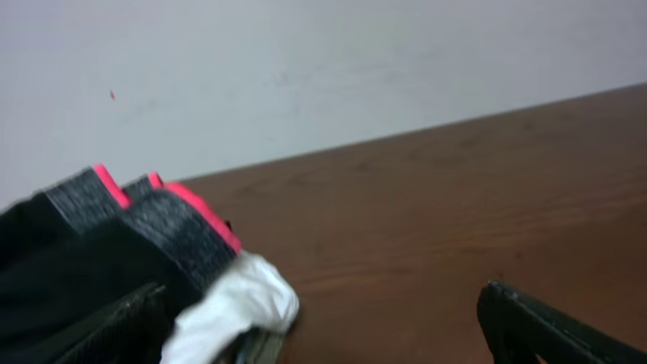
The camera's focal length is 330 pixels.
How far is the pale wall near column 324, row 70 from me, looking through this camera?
0.583 metres
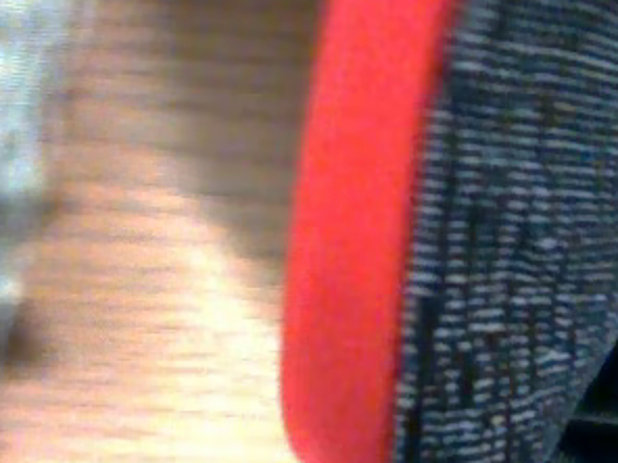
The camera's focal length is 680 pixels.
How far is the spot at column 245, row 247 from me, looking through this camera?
0.093 metres
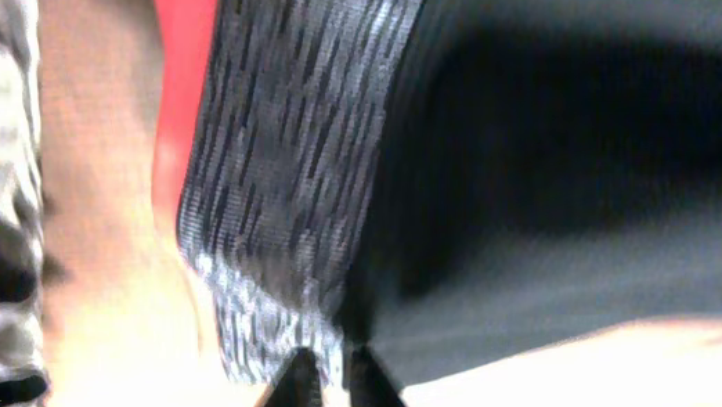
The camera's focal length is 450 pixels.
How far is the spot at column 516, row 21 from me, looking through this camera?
0.097 metres
